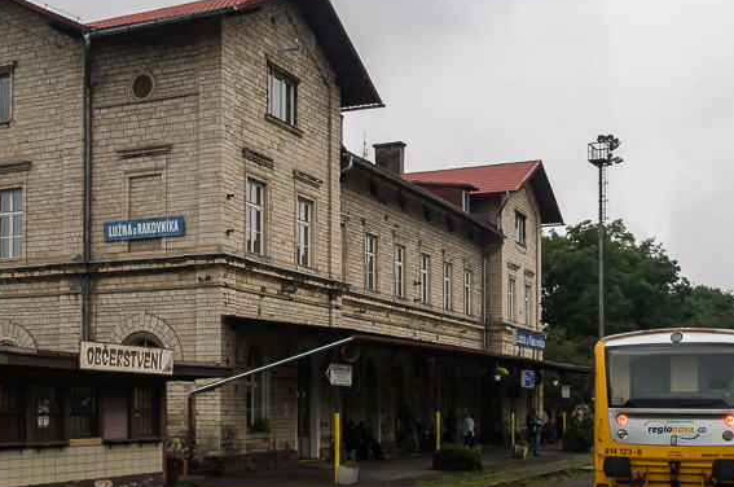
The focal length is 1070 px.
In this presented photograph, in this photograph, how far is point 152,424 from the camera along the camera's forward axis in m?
19.8

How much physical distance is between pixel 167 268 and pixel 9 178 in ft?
17.5

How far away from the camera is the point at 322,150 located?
2846cm

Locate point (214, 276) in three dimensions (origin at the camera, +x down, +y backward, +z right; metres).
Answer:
(0.71, -23.06, -3.31)

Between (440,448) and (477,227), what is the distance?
17.3 metres

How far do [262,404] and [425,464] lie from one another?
5.67 m

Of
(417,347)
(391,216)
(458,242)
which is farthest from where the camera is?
(458,242)

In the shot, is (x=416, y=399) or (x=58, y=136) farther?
(x=416, y=399)

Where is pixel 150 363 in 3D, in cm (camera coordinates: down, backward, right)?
(205, -1812, -370)

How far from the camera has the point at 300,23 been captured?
2756cm

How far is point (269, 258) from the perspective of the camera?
2540cm

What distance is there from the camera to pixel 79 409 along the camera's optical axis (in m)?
17.9

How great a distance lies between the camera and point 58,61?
83.7 feet

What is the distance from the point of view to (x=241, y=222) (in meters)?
24.2

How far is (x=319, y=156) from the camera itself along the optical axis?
28.2 metres

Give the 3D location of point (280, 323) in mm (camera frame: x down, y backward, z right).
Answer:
(1681, -22486, -1832)

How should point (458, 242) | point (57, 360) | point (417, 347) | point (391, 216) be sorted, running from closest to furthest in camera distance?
point (57, 360), point (417, 347), point (391, 216), point (458, 242)

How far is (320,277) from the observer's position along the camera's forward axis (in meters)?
27.4

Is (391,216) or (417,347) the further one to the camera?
(391,216)

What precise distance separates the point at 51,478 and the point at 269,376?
27.5 feet

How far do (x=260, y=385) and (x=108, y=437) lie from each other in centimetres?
662

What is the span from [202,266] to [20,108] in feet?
22.1

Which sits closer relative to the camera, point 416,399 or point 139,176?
point 139,176
